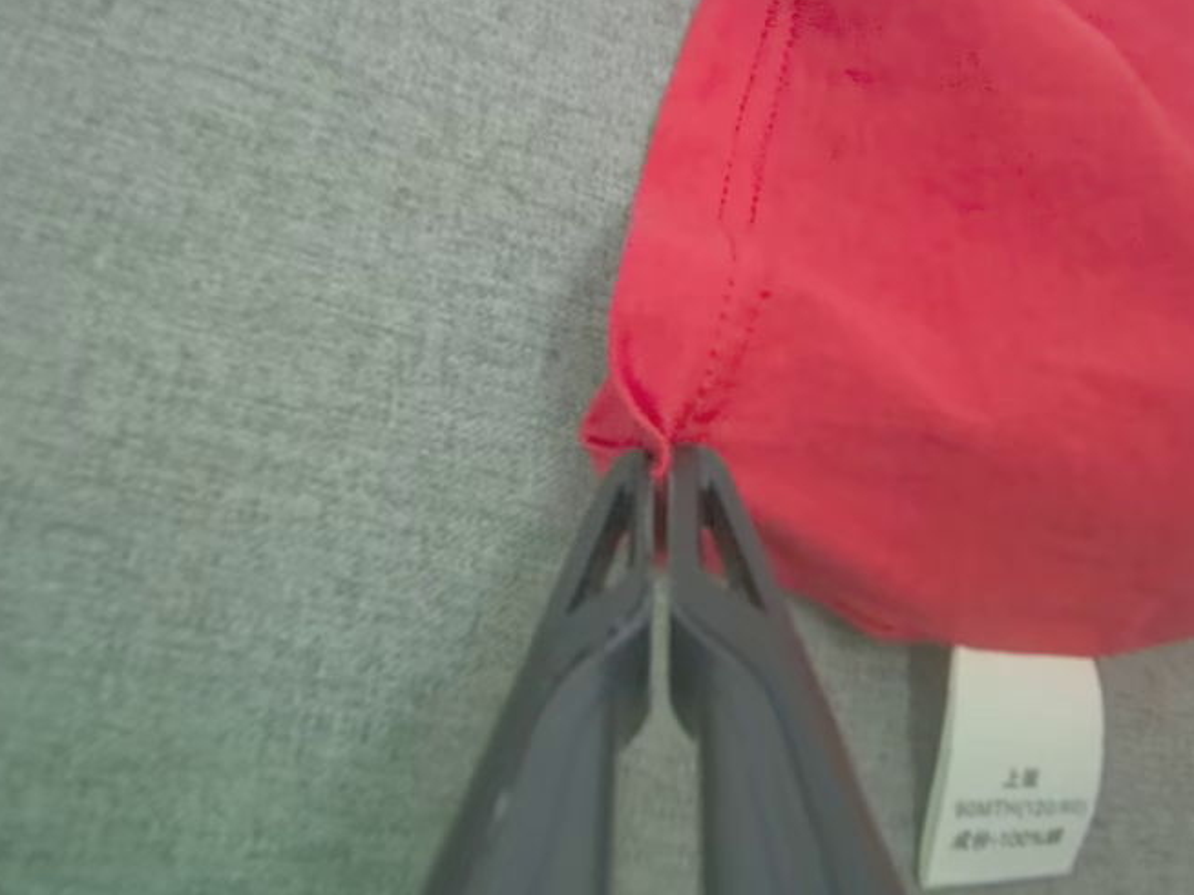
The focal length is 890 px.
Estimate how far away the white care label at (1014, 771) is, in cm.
12.0
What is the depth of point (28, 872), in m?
0.079
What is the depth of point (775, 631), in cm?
8.0
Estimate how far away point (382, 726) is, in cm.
9.4
